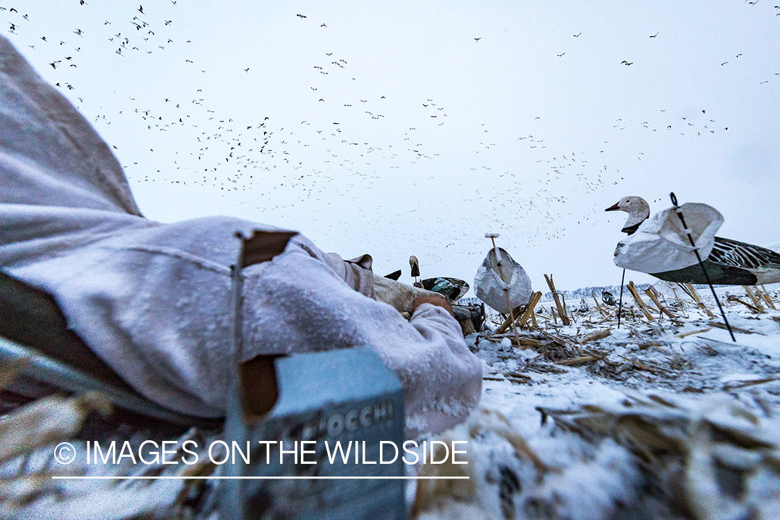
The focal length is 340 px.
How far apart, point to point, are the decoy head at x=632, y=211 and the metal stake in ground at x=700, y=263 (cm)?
49.2 centimetres
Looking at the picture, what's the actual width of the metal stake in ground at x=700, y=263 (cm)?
0.8 centimetres
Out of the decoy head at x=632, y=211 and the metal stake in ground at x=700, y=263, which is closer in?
the metal stake in ground
